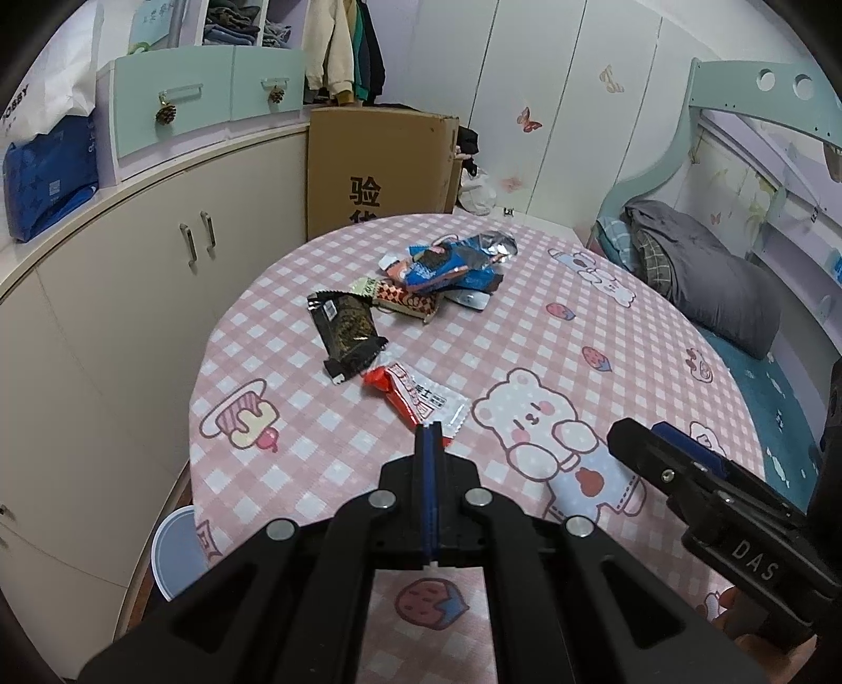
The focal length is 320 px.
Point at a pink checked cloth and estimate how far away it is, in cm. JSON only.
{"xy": [527, 327], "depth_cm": 27.3}
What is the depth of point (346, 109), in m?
0.764
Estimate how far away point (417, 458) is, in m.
0.100
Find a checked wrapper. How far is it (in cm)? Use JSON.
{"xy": [406, 300], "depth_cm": 25.4}
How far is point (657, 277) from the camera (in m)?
0.955
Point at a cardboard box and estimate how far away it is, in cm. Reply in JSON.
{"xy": [379, 163], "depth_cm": 86.4}
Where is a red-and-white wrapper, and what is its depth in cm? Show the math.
Pixel: (421, 398)
Edge pixels: (365, 372), (462, 426)
Apparent size = sqrt((462 - 365)**2 + (426 - 372)**2) = 111 px
True size ~ 6.5 cm
Depth = focal length * true size / apparent size = 320 * 6.5 / 111 = 18.7 cm
